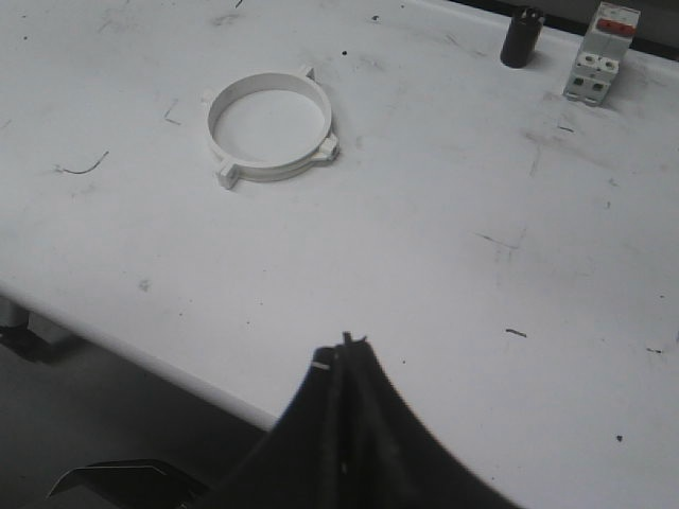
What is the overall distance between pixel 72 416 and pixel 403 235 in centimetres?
95.3

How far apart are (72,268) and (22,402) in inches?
34.10

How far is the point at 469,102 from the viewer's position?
511mm

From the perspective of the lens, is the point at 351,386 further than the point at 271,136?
No

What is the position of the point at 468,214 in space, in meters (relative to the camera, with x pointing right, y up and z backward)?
(0.113, 0.023, -0.447)

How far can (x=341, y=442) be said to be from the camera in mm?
83

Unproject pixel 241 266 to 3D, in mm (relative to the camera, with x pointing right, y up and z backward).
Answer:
(-78, -20, -427)

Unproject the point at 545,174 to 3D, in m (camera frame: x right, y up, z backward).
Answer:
(0.185, 0.060, -0.465)

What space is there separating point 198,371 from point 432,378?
169 millimetres

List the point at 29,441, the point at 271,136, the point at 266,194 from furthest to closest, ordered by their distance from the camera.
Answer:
1. the point at 29,441
2. the point at 271,136
3. the point at 266,194

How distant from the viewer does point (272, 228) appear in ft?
1.460

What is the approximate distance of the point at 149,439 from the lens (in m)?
1.056

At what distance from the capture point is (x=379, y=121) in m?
0.503

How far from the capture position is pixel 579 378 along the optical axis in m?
0.374

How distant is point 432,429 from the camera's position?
359 millimetres

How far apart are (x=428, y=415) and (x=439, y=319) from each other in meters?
0.072

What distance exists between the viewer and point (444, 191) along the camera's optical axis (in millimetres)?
459

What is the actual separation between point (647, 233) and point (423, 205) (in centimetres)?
18.2

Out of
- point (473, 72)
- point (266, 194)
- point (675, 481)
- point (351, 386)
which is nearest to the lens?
point (351, 386)

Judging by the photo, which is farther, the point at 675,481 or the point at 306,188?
the point at 306,188

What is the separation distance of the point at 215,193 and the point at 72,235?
123 mm

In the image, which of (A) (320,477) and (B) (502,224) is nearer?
(A) (320,477)

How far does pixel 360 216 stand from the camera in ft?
1.472
